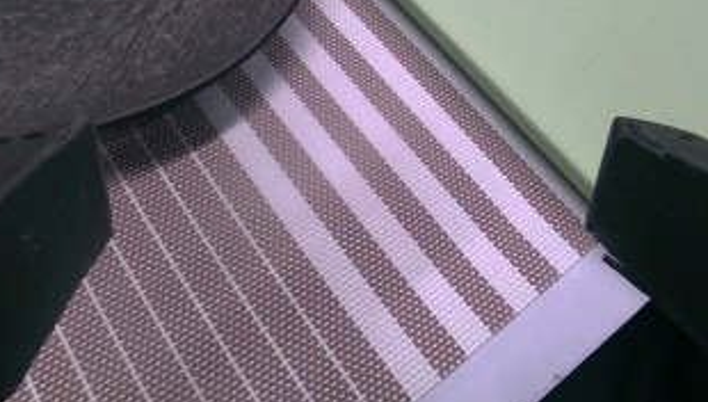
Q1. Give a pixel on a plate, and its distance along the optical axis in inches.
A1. (x=62, y=10), 7.2 inches

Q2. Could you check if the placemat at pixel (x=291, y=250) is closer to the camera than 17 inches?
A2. Yes

